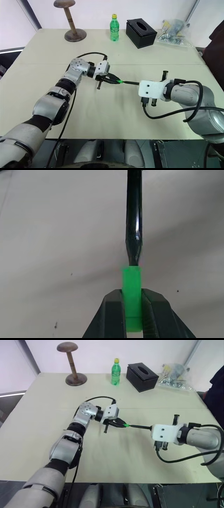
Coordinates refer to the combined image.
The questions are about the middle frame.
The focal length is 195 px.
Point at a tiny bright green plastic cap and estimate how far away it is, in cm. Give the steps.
Location: (132, 293)
Edges: (131, 266), (132, 331)
Apparent span = √((132 − 131)² + (331 − 266)²) = 65 px
Physical span ≈ 3.3 cm
Distance = focal length × physical span / apparent span = 195 × 3.3 / 65 = 9.9 cm
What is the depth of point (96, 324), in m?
0.070
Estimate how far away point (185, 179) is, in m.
0.290
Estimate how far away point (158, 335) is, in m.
0.064
